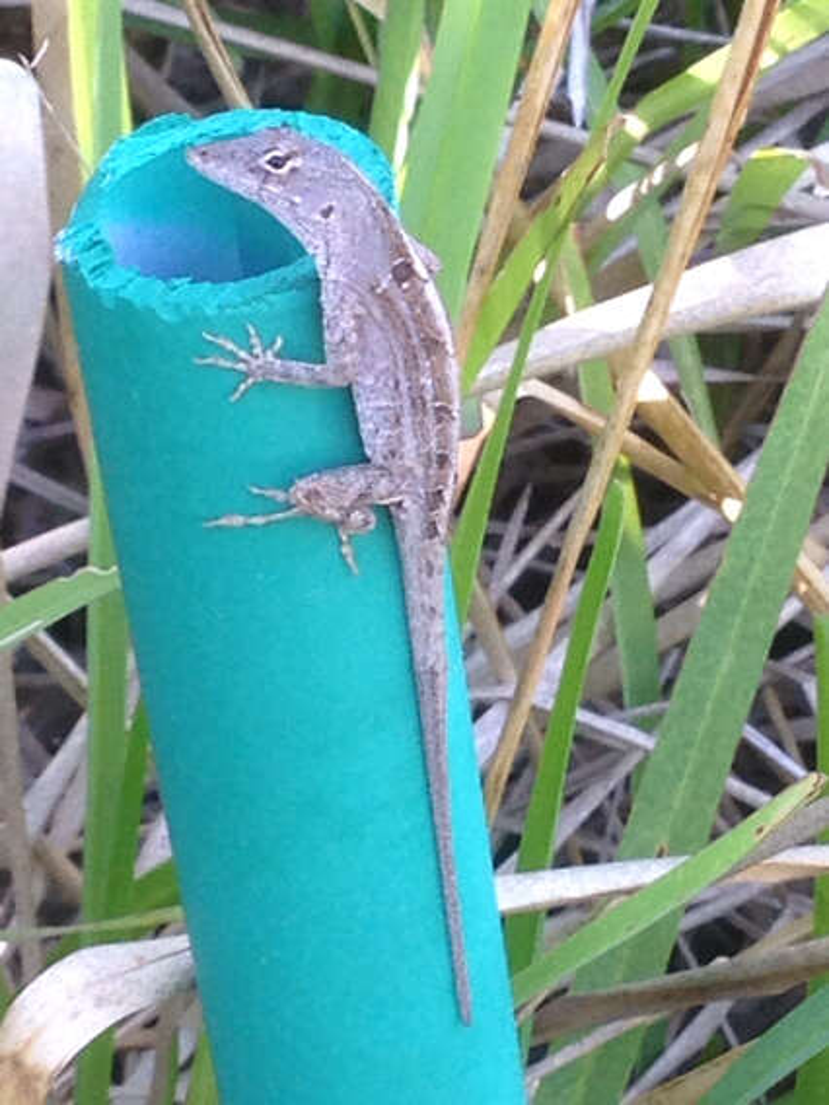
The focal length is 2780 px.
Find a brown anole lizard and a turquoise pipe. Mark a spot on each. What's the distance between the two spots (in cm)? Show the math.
Brown anole lizard: pixel (390, 407), depth ~ 34.6 cm
Turquoise pipe: pixel (279, 656), depth ~ 29.1 cm
Offset in the image plane ~ 3.1 cm
Depth offset = 34.6 - 29.1 = 5.5 cm
Distance = sqrt(offset in the image plane**2 + depth offset**2) = sqrt(3.1**2 + 5.5**2) = 6.3 cm
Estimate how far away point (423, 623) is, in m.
0.30
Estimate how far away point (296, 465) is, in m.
0.28
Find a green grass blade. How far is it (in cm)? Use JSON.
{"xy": [565, 728], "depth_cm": 39.4}
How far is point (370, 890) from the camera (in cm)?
30.9
